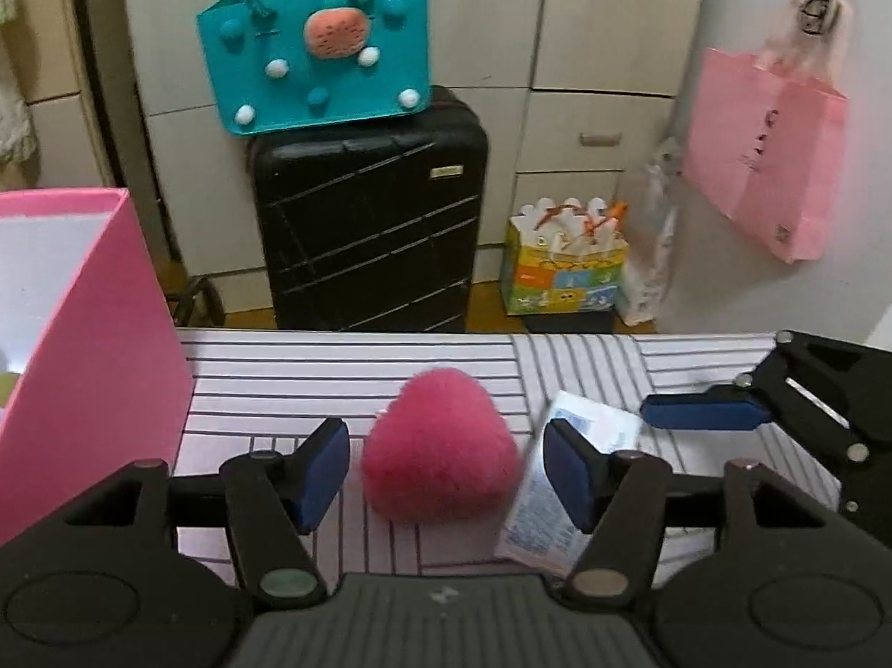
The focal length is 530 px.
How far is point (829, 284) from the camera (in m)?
0.645
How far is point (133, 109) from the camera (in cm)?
97.4
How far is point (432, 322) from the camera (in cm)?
96.2
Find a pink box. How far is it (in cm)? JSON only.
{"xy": [78, 357], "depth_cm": 13.0}
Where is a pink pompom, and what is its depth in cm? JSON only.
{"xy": [440, 445], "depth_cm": 18.8}
